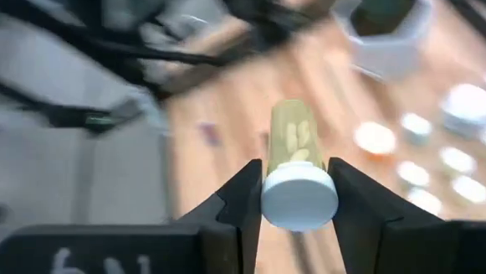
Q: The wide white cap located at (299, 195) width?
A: 2.4 centimetres.
